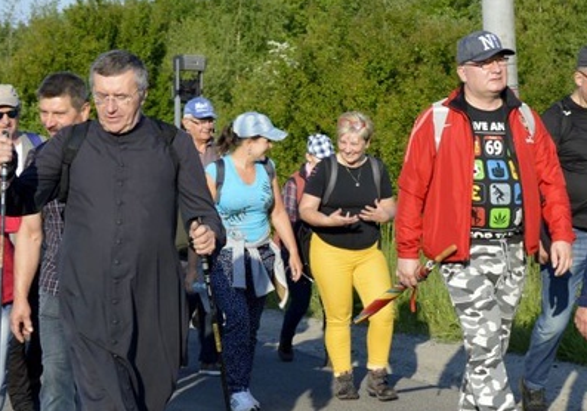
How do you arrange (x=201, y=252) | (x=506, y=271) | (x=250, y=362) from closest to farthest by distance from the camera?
(x=201, y=252)
(x=506, y=271)
(x=250, y=362)

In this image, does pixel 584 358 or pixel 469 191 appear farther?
pixel 584 358

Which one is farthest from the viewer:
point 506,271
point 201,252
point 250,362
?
point 250,362

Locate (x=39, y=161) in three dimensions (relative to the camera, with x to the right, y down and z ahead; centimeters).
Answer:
(-110, -19, 628)

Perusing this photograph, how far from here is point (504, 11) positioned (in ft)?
39.9

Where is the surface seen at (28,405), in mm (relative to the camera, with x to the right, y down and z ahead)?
(-1631, 1235, 8975)

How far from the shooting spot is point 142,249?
6.06 metres

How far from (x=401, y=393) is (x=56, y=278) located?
3.50 meters

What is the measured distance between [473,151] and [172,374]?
201 cm

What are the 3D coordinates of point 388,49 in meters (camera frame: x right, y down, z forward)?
(1.44, -2.38, 22.16)

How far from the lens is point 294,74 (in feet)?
79.2

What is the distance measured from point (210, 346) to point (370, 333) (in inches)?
72.0

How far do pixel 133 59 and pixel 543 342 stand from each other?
3377 mm

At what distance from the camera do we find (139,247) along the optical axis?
6.06 m

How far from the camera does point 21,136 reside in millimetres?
8379

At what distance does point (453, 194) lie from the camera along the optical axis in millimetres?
7150

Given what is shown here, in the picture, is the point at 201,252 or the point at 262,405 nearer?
the point at 201,252

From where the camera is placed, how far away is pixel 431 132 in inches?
285

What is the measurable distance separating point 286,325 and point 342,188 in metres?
1.99

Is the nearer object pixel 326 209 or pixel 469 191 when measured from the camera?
pixel 469 191

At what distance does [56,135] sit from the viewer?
20.9ft

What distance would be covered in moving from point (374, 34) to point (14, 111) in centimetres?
1521

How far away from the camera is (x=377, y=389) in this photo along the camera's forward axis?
940 cm
